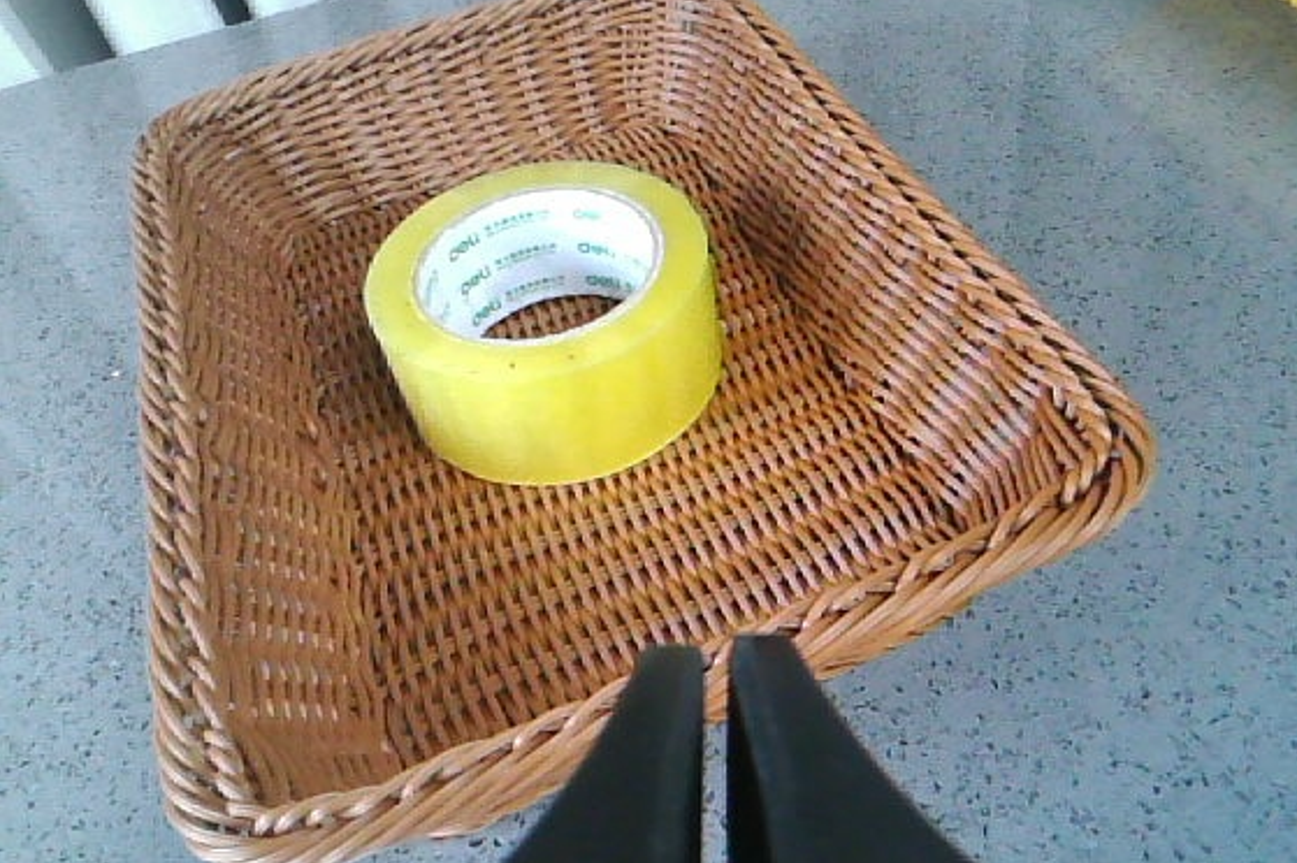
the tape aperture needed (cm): 10.1
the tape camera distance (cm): 33.3
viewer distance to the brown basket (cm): 32.5
